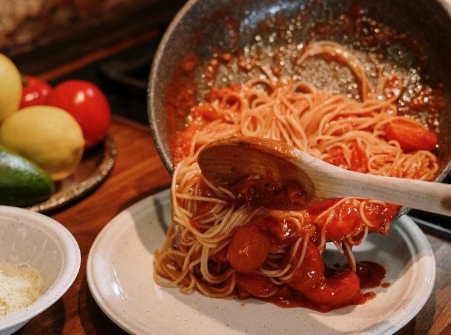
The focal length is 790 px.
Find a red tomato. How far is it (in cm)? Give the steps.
Position in the image: (84, 108)
Endpoints: (62, 82), (106, 134)
Size in the image = sqrt((106 - 62)^2 + (134 - 82)^2) = 68 px
Physical size: about 6.5 cm
Depth = focal length * physical size / size in the image = 790 * 6.5 / 68 = 75.5 cm
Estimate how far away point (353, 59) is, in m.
0.689
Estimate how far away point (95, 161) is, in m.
0.748
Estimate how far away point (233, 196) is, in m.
0.575
